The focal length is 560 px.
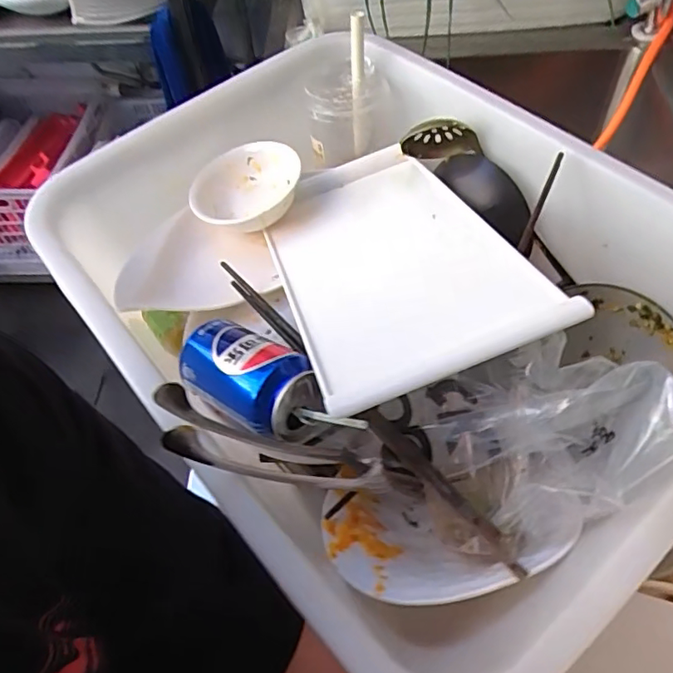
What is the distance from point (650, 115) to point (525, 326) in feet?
2.211

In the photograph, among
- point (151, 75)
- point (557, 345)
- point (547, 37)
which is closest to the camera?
point (557, 345)

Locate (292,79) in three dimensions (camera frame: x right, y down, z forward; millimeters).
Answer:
(-45, -260, 565)

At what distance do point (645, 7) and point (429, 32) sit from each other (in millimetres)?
314

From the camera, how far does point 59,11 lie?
101.0cm

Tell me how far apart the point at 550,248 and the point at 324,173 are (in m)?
0.243

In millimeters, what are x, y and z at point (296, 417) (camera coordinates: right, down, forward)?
(-28, 57, 391)

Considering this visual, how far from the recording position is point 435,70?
55.6 centimetres

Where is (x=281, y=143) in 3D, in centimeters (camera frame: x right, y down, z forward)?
(-5.5, -19.3, 55.9)

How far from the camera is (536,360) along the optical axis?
0.378 meters

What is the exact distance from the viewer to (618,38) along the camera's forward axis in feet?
2.816

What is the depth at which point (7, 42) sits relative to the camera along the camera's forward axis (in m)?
1.048

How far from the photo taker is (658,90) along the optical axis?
0.815 m

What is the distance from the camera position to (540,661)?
0.913 feet

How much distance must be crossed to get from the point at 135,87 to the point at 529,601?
5.420 ft

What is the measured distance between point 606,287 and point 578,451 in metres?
0.194

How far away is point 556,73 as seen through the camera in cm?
92.7

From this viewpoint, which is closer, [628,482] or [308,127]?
[628,482]

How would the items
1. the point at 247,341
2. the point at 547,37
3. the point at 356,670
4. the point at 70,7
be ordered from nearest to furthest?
the point at 356,670 → the point at 247,341 → the point at 547,37 → the point at 70,7

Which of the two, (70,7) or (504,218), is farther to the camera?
(70,7)

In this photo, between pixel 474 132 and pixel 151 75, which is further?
pixel 151 75

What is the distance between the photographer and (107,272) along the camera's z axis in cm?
55.1

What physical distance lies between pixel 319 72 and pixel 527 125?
243 mm
